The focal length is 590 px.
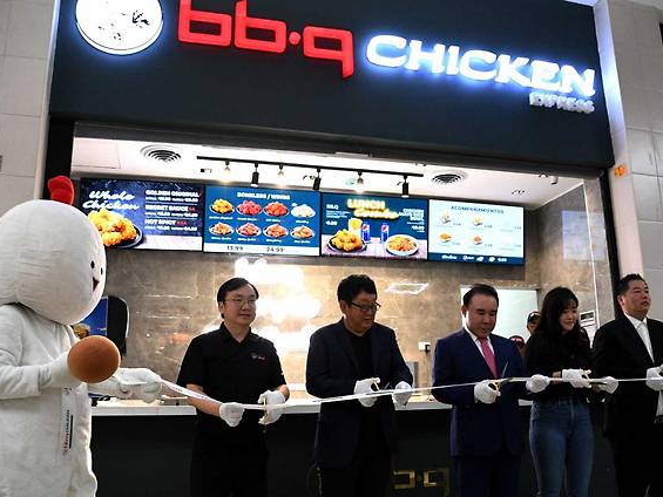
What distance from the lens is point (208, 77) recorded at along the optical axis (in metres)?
4.66

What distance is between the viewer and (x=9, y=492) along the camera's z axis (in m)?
1.88

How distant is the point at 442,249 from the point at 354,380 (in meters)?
4.39

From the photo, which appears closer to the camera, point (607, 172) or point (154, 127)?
point (154, 127)

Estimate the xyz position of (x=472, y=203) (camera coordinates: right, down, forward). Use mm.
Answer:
(1748, -561, 7398)

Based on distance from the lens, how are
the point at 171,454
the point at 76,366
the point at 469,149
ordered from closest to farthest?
1. the point at 76,366
2. the point at 171,454
3. the point at 469,149

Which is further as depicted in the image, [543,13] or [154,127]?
[543,13]

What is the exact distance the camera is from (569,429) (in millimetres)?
3598

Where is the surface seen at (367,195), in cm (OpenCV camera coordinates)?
(44, -64, 715)

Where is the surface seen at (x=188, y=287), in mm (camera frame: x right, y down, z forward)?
(-1654, 454, 6850)

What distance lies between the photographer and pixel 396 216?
7189 mm

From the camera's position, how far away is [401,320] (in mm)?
7420

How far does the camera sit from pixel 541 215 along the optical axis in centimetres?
772

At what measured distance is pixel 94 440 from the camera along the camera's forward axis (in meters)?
4.06

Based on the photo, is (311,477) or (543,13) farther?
(543,13)

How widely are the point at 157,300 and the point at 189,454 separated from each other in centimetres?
290

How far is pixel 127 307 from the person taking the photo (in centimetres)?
648

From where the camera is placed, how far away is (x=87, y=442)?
7.14ft

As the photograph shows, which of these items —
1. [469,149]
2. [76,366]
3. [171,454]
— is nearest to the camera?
[76,366]

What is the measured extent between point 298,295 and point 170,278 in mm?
1517

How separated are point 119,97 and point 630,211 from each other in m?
4.44

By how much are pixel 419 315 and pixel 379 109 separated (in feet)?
10.7

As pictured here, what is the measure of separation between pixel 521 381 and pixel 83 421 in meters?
2.28
